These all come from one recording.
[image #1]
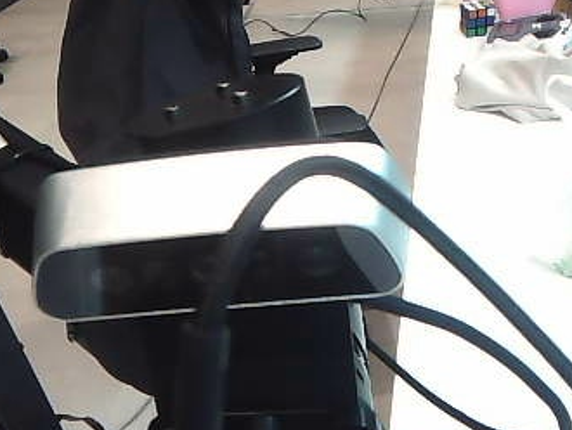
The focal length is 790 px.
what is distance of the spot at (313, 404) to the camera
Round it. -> around 0.2 meters
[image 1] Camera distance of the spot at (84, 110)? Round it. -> around 1.6 meters
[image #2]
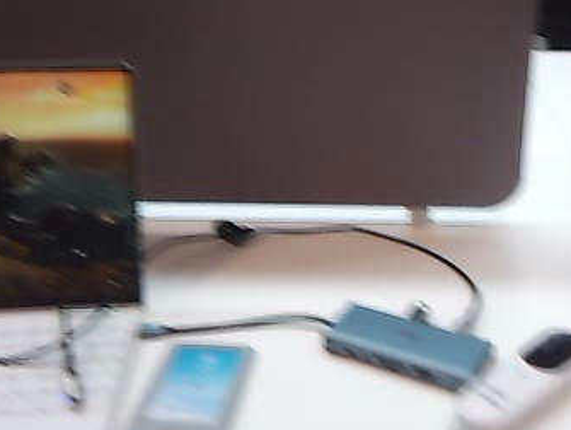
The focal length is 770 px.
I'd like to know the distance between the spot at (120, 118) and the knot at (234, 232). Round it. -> around 0.2 meters
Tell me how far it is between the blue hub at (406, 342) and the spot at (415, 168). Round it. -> around 0.2 meters
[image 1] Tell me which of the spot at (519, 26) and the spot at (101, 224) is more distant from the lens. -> the spot at (519, 26)
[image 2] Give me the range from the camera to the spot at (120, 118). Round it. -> around 0.6 meters
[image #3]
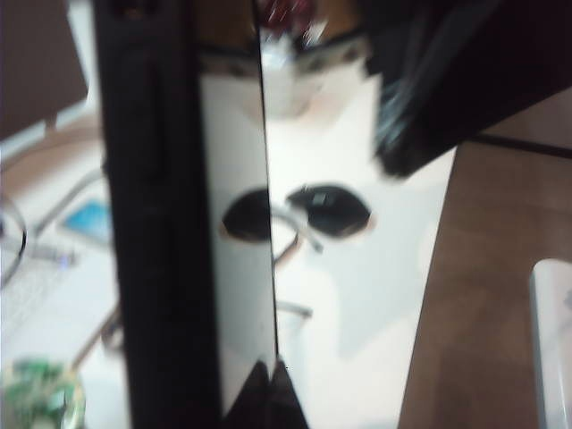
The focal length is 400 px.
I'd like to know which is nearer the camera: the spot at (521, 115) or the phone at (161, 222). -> the phone at (161, 222)
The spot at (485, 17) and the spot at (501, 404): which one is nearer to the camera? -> the spot at (485, 17)
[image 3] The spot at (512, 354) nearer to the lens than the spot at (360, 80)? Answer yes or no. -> no
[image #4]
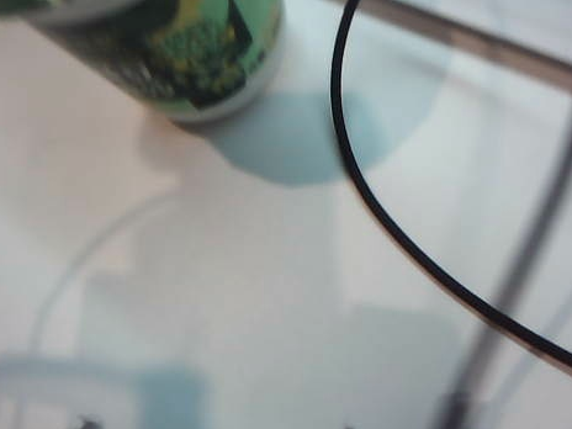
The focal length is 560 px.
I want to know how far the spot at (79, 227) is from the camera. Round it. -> around 0.2 meters
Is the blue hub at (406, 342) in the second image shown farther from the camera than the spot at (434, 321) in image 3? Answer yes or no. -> no
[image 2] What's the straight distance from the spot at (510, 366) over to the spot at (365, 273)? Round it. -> around 0.2 meters
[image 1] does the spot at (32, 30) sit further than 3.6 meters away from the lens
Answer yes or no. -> yes
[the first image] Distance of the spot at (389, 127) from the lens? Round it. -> around 2.9 meters
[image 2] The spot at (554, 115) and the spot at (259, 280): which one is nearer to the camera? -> the spot at (259, 280)
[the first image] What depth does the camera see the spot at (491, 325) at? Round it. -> around 0.8 meters
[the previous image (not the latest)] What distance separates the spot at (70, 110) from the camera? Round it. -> around 0.8 meters
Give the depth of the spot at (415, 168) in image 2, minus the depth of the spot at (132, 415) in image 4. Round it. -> 0.6 meters
